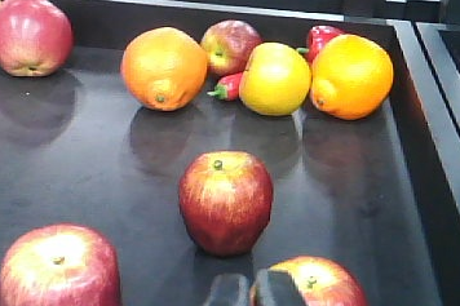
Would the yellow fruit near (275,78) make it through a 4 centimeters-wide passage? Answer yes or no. No
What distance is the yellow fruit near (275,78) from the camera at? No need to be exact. 70 centimeters from the camera.
